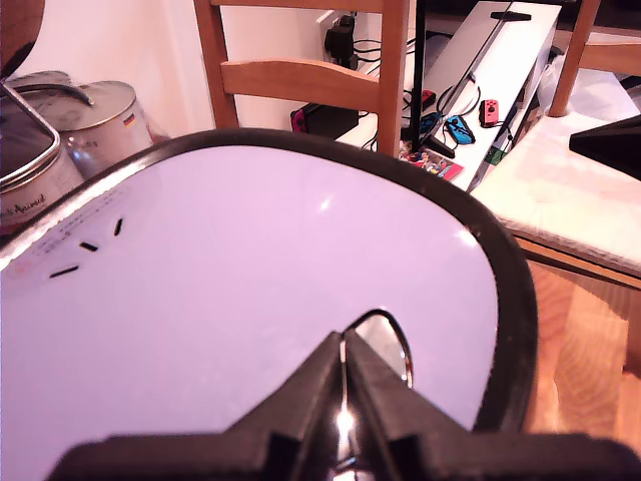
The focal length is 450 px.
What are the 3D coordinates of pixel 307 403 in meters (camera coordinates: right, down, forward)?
(-0.003, 0.032, 0.089)

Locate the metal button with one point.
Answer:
[395, 339]

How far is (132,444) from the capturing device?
0.189 feet

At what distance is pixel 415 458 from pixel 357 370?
0.048 metres

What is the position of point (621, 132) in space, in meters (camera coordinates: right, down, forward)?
(0.210, -0.075, 0.323)

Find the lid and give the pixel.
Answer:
[249, 302]

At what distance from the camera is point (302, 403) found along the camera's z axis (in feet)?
0.294

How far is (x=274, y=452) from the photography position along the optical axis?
0.196 feet

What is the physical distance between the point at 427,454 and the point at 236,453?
0.023 m

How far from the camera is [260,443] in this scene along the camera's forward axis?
0.187 feet

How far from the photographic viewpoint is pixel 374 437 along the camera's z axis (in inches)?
3.34

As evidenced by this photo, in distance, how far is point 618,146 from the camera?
0.327 metres

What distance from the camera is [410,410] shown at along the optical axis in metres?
0.086

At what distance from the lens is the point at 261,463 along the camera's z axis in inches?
2.11
